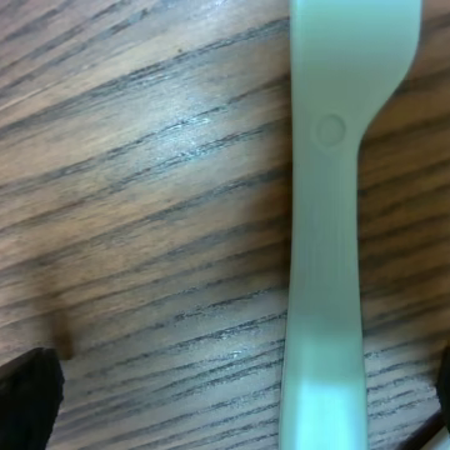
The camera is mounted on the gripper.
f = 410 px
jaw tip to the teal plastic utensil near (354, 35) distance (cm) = 7
